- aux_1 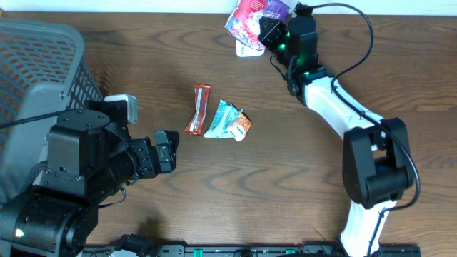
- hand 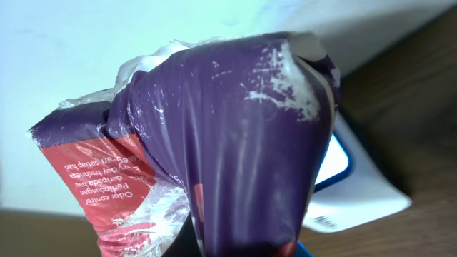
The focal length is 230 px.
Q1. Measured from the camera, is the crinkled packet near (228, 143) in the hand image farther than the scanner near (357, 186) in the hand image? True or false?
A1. false

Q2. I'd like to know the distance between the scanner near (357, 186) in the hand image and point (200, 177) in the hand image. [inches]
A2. 6.3

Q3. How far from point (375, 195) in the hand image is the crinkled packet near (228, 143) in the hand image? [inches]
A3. 6.4

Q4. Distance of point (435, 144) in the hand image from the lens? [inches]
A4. 7.8

